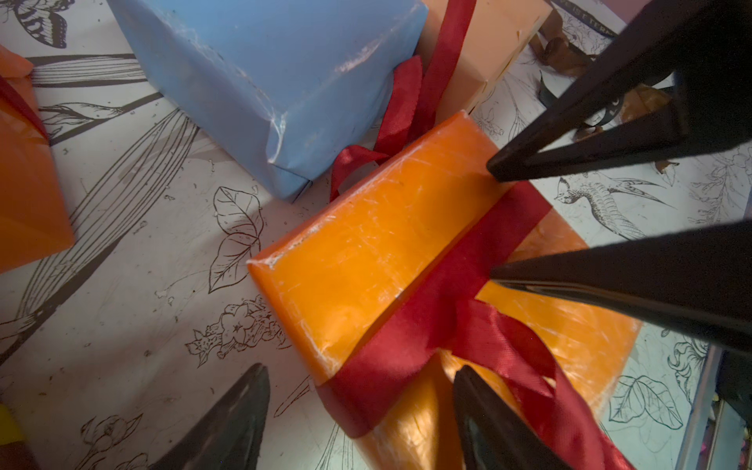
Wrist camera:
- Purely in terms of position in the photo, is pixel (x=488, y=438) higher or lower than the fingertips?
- Pixel (x=488, y=438) is lower in the photo.
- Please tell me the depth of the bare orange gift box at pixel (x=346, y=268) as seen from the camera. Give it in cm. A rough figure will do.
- 10 cm.
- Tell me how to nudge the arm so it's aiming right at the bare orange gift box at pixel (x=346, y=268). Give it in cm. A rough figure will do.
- Correction is 1 cm left and 3 cm up.
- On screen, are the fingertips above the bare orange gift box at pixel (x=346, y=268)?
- No.
